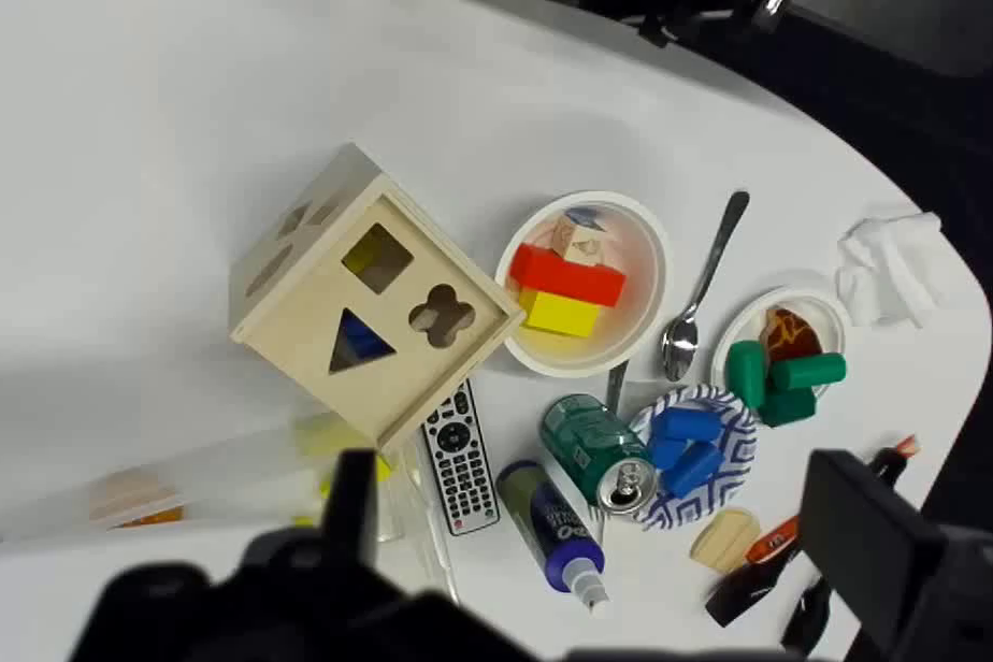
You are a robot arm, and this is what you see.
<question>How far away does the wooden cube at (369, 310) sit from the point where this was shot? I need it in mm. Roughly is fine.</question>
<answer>roughly 504 mm</answer>
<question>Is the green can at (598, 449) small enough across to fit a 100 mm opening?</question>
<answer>yes</answer>
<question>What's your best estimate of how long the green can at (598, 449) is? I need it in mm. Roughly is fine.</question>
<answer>roughly 121 mm</answer>
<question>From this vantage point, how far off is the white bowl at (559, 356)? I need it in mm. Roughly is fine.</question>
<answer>roughly 658 mm</answer>
